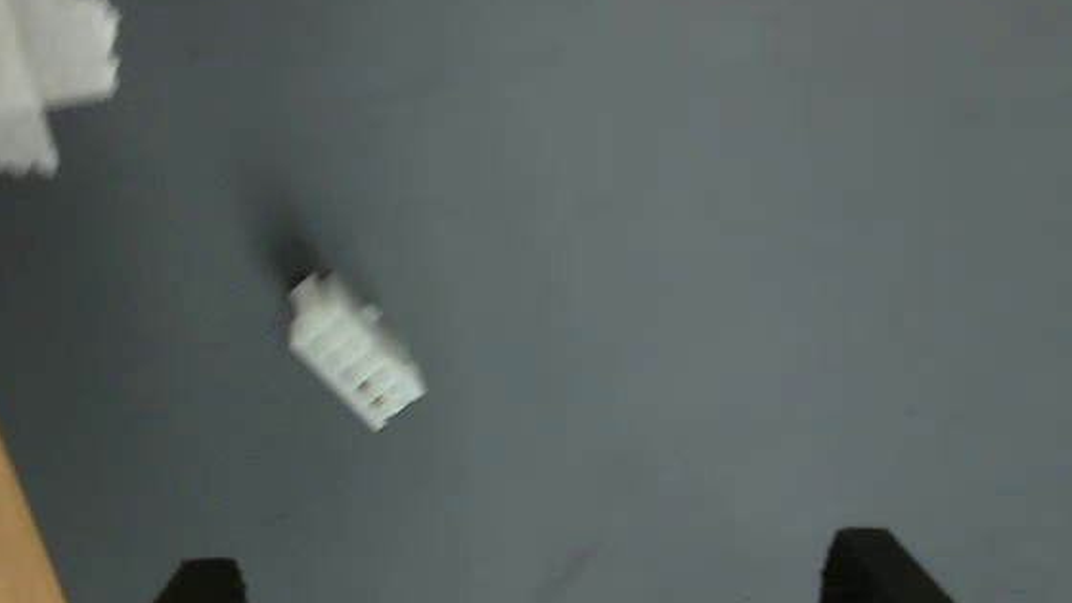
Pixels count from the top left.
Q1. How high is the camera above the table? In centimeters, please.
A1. 22.3 cm

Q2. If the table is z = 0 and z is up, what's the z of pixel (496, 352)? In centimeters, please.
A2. 0.0 cm

